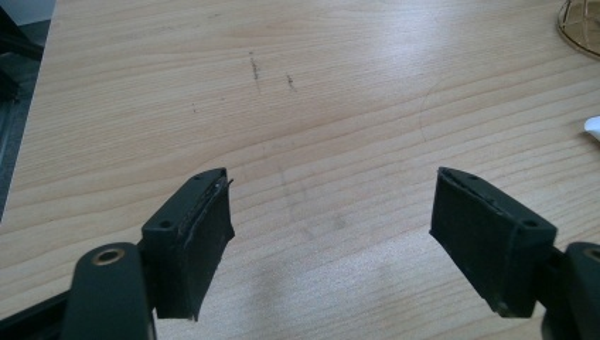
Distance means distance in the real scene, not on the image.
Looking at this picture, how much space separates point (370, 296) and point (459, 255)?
0.054 meters

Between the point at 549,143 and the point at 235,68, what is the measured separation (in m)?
0.195

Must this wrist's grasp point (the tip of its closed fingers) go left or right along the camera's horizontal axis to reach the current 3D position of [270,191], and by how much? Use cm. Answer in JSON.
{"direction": "left", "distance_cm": 2.5}

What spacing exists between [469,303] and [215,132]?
15.5 cm

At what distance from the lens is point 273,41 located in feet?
0.738

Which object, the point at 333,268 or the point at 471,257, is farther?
the point at 333,268

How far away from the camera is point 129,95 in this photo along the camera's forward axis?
205mm

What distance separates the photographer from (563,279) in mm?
62

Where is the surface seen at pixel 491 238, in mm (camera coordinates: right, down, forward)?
(46, 17, 74)

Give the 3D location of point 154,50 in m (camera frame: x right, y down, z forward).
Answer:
(-0.109, -0.090, 0.228)

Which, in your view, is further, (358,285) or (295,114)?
(295,114)

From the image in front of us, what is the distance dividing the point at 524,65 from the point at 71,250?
0.931 feet

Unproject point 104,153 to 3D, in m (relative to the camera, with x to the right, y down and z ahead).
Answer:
(-0.116, -0.010, 0.181)

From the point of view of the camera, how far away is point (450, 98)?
7.35 inches

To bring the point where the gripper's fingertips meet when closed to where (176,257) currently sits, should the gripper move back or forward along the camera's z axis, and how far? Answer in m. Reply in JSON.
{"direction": "back", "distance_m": 0.047}

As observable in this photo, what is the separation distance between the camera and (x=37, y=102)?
207 mm

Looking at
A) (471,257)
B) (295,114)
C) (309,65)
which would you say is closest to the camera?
(471,257)

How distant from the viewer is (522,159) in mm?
162

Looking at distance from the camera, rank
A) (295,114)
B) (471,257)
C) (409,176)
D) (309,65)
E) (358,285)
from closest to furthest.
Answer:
(471,257), (358,285), (409,176), (295,114), (309,65)

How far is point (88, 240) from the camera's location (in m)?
0.153

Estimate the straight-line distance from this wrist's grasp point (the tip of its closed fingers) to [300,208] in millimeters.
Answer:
44

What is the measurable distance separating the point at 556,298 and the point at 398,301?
0.239 ft

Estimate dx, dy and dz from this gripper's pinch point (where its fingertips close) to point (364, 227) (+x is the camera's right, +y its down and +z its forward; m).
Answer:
(0.021, 0.020, 0.034)

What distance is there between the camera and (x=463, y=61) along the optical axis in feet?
0.666

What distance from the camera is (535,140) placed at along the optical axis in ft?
0.549

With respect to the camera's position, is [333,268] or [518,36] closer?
[333,268]

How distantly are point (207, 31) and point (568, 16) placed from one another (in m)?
0.253
